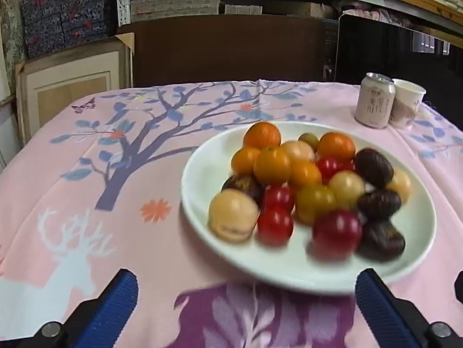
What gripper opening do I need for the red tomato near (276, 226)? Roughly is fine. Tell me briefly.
3 centimetres or so.
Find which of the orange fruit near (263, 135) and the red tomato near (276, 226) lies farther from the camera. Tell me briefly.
The orange fruit, I'd say.
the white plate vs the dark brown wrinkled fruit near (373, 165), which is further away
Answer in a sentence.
The dark brown wrinkled fruit is the farther one.
